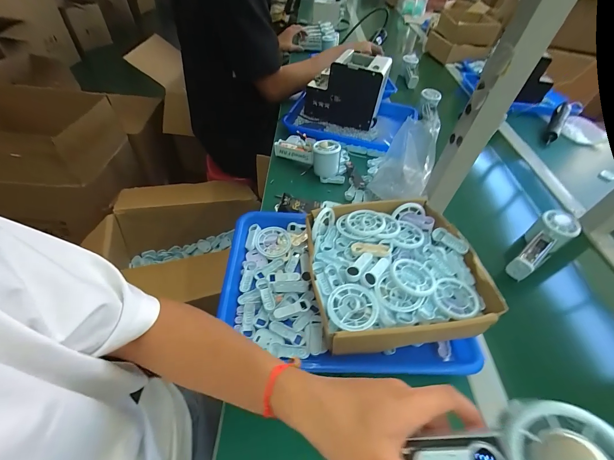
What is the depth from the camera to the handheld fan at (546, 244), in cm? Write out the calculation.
Edge pixels: (505, 271), (573, 216)
Actual span across the view ≈ 15.2 cm
Span in the image = √((573 - 505)² + (271 - 216)²) = 87 px
Focal length ≈ 280 px
Depth = focal length · actual span / span in the image = 280 · 15.2 / 87 = 48.9 cm
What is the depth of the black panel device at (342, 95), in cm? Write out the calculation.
Edge pixels: (307, 84), (381, 101)
Actual span across the view ≈ 19.8 cm
Span in the image = √((381 - 307)² + (101 - 84)²) = 76 px
Depth = focal length · actual span / span in the image = 280 · 19.8 / 76 = 72.9 cm
